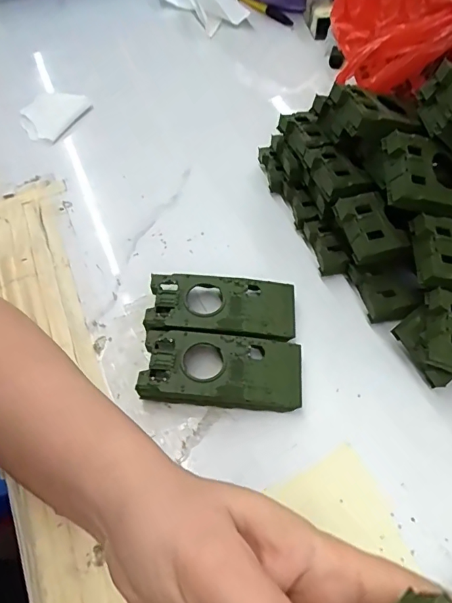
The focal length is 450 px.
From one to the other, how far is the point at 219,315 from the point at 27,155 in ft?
0.89

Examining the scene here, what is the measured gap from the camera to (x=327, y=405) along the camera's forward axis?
29.8 centimetres

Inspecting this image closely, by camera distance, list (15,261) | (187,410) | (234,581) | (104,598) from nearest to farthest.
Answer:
(234,581) < (104,598) < (187,410) < (15,261)

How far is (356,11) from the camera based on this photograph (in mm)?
409

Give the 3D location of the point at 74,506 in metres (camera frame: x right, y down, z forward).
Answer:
(-0.066, 0.089, 0.196)

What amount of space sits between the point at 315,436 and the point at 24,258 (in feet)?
0.85

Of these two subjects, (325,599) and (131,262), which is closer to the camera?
(325,599)

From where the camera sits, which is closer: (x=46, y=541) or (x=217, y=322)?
(x=46, y=541)

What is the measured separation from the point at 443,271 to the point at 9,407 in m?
0.26

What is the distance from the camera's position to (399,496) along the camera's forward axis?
268 millimetres

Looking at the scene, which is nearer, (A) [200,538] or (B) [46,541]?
(A) [200,538]

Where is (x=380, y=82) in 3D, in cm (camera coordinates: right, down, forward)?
(11.5, -16.3, 34.3)

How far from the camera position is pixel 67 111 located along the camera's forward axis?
0.45 m

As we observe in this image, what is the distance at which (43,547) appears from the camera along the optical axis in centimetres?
25.5

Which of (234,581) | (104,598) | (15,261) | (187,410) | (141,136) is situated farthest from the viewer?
(141,136)

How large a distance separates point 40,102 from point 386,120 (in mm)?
343

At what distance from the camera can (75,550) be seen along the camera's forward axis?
0.25 meters

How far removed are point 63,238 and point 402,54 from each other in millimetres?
296

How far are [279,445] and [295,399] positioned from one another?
3.1 cm

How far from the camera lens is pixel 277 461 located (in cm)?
28.2

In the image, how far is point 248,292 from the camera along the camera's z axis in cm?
33.2

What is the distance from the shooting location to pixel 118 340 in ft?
1.08

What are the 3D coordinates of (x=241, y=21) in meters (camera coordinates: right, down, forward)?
(0.019, -0.344, 0.565)
